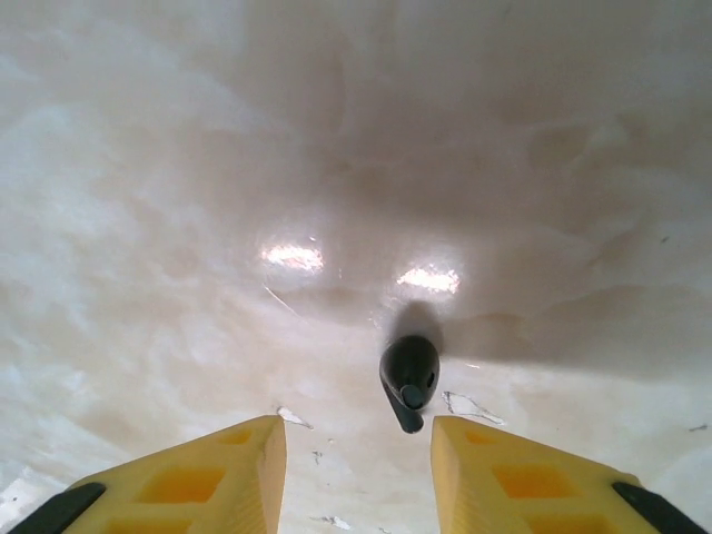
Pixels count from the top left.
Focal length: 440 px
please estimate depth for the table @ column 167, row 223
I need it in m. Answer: 0.105 meters
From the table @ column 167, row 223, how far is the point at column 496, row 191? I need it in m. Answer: 0.075 meters
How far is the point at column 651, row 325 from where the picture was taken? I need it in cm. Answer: 8.8 centimeters
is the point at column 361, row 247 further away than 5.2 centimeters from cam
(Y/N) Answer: Y
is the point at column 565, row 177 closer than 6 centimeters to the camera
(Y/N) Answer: N
